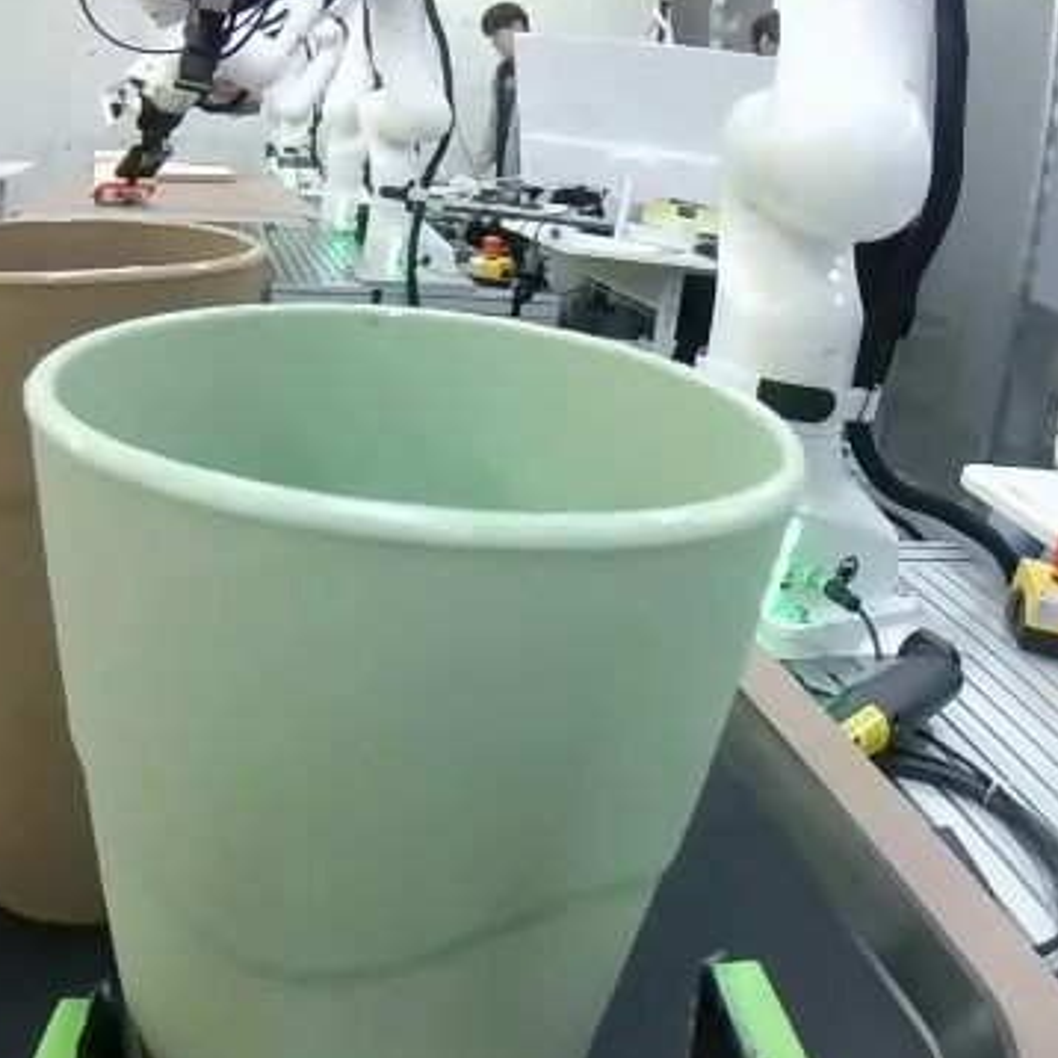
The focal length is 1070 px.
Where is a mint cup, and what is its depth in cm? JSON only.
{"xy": [409, 805], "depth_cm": 9.5}
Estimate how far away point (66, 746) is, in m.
0.221
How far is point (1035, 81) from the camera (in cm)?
272.5
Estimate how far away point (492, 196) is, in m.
2.726
